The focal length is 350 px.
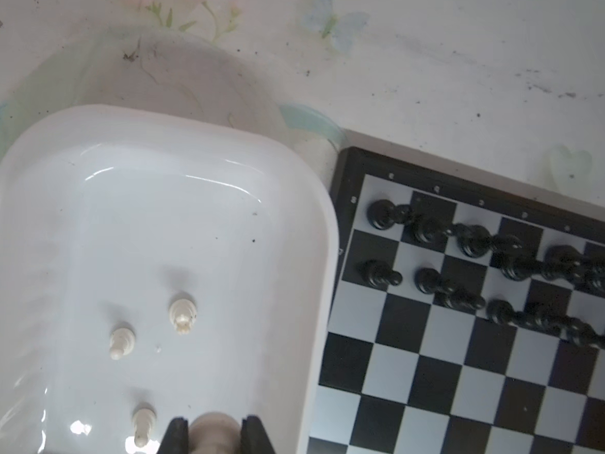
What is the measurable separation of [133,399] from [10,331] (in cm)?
8.8

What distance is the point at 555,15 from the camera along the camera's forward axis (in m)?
0.299

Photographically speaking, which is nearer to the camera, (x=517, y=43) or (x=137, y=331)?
(x=137, y=331)

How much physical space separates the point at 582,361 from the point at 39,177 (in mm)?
361

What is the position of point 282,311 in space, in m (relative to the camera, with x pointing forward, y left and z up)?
(0.222, 0.014, -0.050)

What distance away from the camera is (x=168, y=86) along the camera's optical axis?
21.3cm

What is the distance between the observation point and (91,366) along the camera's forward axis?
0.196 metres

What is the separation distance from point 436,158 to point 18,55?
0.281m

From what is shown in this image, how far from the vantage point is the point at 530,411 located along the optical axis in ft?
0.911

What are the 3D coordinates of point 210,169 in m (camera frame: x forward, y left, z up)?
(0.211, 0.058, 0.033)

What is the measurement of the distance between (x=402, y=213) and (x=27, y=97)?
9.66 inches

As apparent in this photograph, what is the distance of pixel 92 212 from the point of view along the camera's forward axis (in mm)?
195

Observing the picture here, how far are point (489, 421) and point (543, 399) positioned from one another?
0.133 feet

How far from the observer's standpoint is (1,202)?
0.129 m

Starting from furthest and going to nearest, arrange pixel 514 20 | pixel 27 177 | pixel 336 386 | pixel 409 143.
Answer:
pixel 514 20
pixel 409 143
pixel 336 386
pixel 27 177

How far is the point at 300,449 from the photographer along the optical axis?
17.3 cm

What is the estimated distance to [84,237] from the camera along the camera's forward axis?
0.194m

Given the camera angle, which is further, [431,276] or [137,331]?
[431,276]

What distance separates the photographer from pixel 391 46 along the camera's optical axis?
26.1 cm

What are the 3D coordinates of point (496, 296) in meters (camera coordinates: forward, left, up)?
(0.267, -0.122, -0.044)

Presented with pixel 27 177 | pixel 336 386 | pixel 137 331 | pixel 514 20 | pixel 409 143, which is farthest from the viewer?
pixel 514 20

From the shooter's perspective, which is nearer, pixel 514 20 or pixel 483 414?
pixel 483 414

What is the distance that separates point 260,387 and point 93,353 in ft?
0.364
